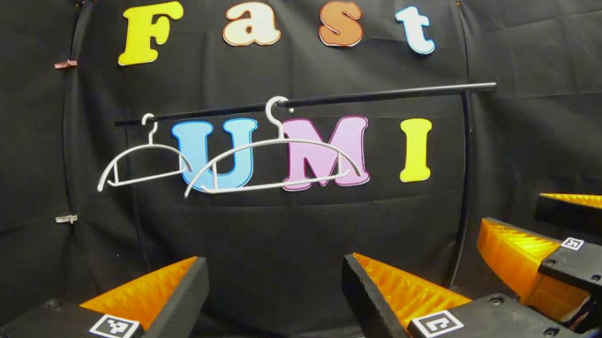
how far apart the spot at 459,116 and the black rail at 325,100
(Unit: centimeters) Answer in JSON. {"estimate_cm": 91.4}
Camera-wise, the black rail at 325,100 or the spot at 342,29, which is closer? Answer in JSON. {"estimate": "black rail at 325,100"}
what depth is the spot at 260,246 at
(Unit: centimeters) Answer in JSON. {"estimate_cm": 106.3}
